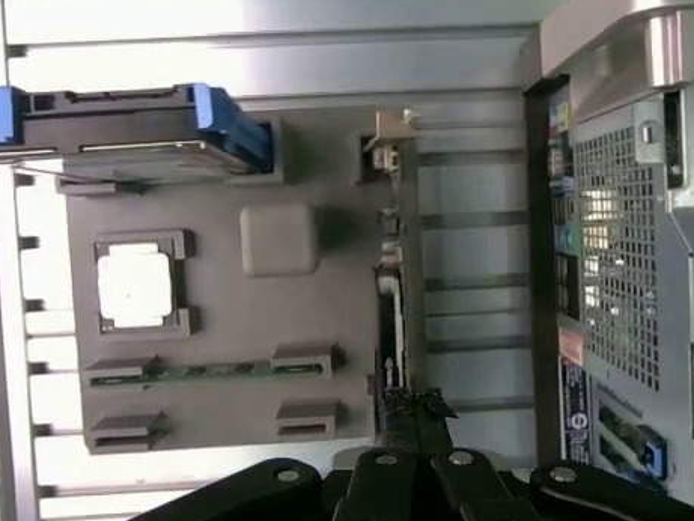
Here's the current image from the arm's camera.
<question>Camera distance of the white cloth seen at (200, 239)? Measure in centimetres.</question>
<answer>I don't see the white cloth anywhere in the frame.</answer>
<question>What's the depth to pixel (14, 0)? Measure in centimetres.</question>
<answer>37.7 cm.</answer>
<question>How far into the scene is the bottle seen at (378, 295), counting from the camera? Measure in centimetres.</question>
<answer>I can't tell, because I don't see any bottle.</answer>
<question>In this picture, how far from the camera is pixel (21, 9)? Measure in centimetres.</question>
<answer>Around 37.7 cm.</answer>
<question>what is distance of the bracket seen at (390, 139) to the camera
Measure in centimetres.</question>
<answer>Close to 25.5 cm.</answer>
